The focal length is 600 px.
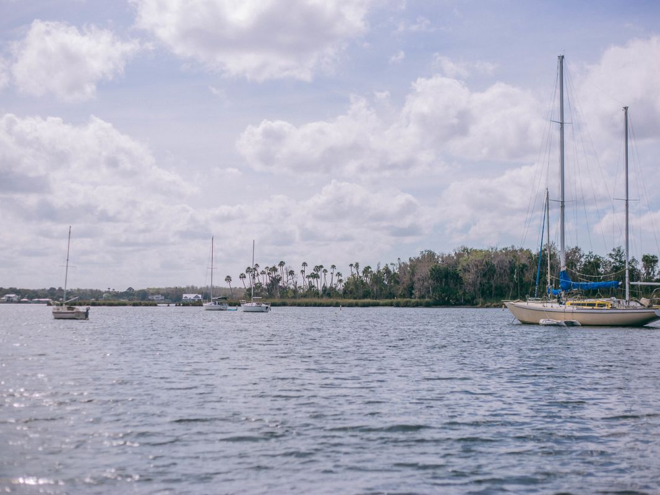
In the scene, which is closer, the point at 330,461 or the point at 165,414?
the point at 330,461

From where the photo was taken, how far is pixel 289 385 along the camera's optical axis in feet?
83.5

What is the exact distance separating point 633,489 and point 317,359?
25170 millimetres

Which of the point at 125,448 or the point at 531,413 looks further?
the point at 531,413

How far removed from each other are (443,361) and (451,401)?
13931mm

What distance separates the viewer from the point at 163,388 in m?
24.3

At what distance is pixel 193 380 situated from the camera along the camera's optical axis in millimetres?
26624

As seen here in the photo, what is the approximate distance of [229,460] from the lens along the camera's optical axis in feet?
45.8

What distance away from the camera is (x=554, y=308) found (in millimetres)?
64277

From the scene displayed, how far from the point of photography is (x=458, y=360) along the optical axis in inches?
1411

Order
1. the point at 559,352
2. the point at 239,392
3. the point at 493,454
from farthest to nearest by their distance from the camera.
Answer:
the point at 559,352 > the point at 239,392 > the point at 493,454

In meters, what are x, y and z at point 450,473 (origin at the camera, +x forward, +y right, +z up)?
(13.07, 2.62, -4.90)

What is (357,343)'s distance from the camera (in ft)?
164

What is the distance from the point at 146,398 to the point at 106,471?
909cm

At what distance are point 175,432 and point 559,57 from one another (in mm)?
70201

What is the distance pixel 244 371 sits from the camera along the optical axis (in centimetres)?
3009

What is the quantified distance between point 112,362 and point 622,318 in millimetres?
50191

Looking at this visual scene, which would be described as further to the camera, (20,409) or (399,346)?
(399,346)

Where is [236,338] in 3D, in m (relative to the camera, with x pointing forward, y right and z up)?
(56.37, -8.68, -8.51)

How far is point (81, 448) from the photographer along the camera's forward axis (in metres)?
14.7

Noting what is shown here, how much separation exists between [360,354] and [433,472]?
87.9 ft

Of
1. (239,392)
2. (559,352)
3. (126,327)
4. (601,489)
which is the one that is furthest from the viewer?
(126,327)

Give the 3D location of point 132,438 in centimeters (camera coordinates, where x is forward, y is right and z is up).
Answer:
(1584, -516, -498)
